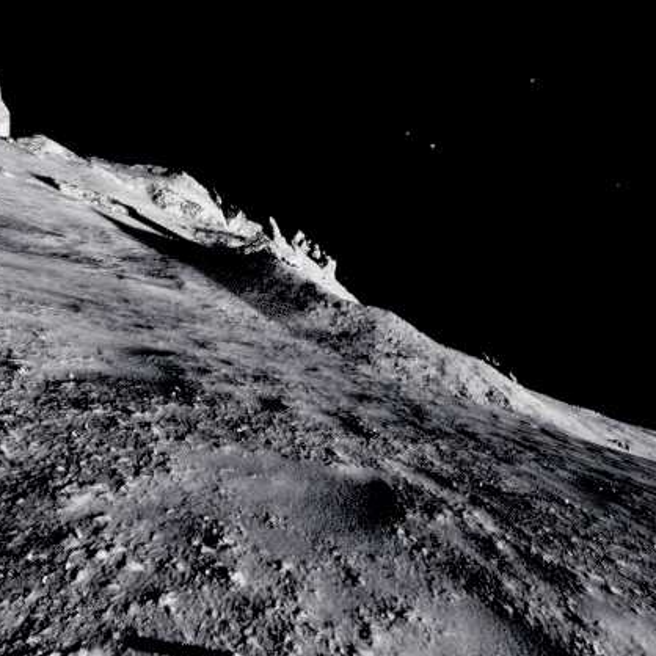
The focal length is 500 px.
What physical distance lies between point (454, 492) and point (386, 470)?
24.7 inches

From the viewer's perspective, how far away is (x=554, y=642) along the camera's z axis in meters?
2.29

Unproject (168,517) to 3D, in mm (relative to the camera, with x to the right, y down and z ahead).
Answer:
(-780, 929, 2367)

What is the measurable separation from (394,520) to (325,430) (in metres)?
2.04

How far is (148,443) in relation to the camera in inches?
128

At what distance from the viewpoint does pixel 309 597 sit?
6.75 ft

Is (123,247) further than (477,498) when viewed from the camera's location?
Yes

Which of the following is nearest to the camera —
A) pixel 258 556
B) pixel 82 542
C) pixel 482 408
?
pixel 82 542

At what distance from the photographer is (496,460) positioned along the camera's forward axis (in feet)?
21.5

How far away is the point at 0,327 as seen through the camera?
4.85m

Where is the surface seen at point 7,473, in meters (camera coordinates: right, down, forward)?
(-1.56, 0.71, 2.32)

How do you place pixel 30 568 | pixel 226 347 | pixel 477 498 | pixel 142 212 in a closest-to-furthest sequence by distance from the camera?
pixel 30 568
pixel 477 498
pixel 226 347
pixel 142 212

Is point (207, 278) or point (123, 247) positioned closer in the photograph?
point (207, 278)

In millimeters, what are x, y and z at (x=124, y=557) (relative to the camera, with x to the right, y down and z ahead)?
(-823, 933, 1942)

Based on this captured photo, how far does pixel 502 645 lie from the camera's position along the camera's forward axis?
84.0 inches

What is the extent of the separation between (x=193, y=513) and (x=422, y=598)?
1.19m

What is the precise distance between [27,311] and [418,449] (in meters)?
5.03

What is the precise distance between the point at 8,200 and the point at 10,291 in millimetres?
23106

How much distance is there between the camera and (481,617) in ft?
7.59

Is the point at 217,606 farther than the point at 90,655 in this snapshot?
Yes

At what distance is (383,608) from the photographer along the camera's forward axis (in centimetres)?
214

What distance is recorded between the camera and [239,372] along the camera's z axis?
281 inches

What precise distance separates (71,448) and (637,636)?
3.23m
